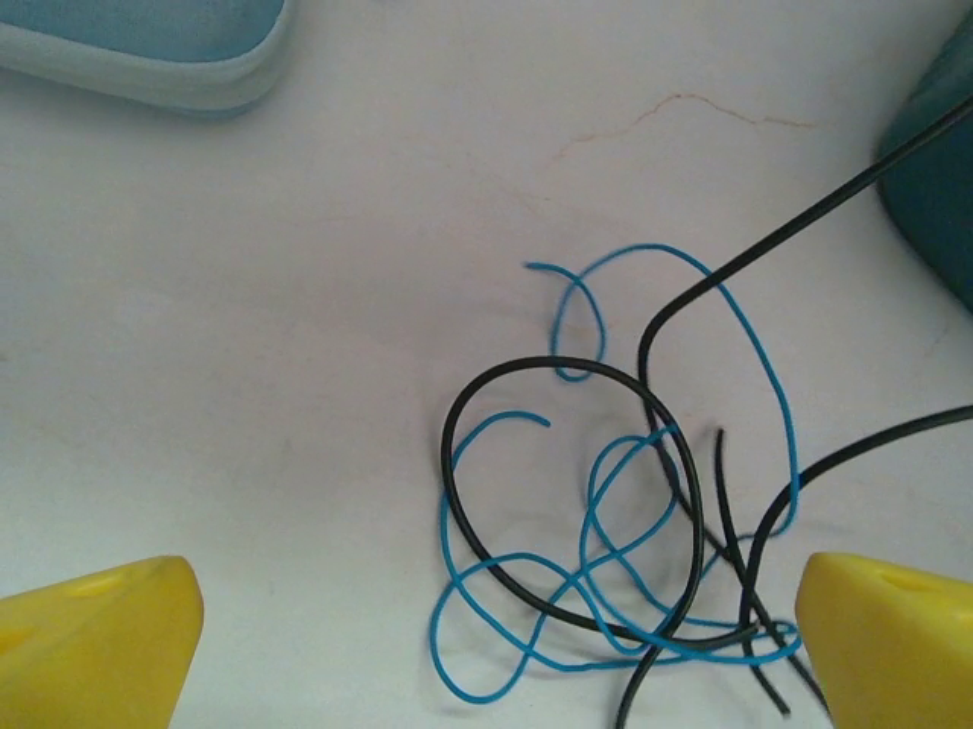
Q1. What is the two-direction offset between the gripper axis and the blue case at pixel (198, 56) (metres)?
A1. 0.075 m left and 0.077 m up

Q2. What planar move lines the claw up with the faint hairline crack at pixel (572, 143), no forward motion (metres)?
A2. 0.028 m right and 0.050 m up

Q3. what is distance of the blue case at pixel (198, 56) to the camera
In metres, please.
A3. around 0.149 m

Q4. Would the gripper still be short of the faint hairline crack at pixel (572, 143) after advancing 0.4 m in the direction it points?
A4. nope

